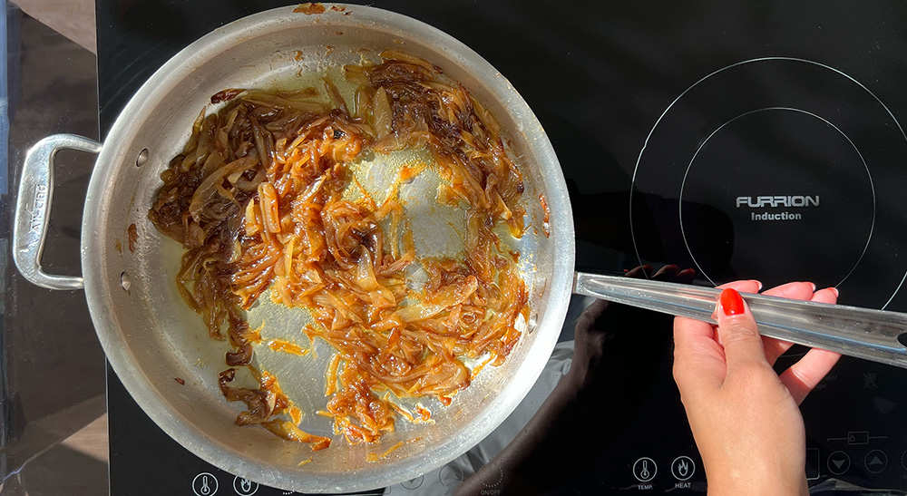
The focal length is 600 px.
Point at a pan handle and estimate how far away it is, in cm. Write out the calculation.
Location: (42, 209)
Opposite edges: (33, 283), (51, 136)
Span in the image = sqrt((51 - 33)^2 + (283 - 136)^2) = 148 px
True span: about 9.5 cm
Distance = focal length * true span / span in the image = 600 * 9.5 / 148 = 38.5 cm
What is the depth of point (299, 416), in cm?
48.0
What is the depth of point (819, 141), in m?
0.452
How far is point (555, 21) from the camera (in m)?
0.441
